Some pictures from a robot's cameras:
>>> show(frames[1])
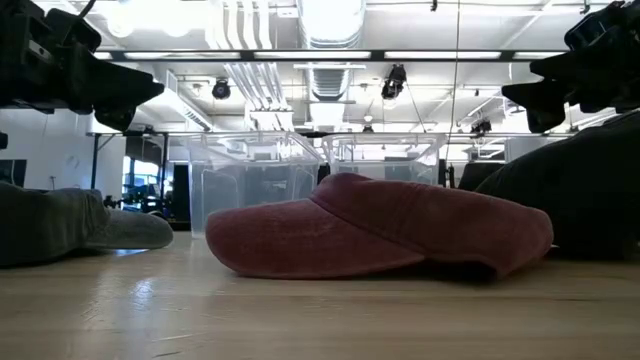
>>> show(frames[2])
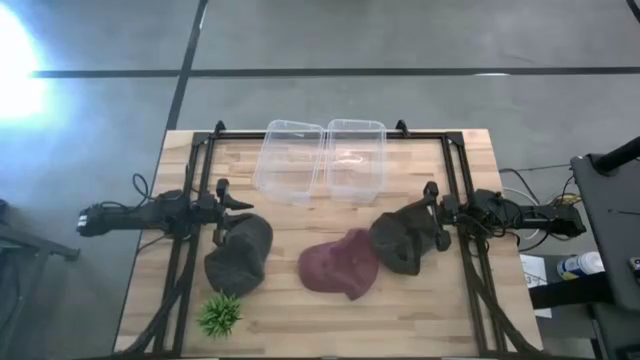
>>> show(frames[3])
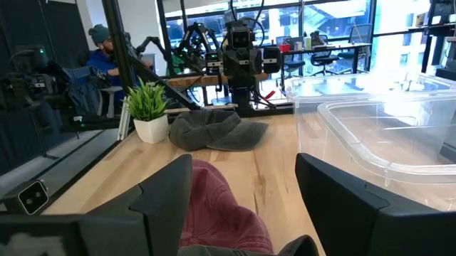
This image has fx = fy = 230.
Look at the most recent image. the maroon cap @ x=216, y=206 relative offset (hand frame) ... 2.4 centimeters to the left, then 15.2 centimeters down, then 15.9 centimeters forward
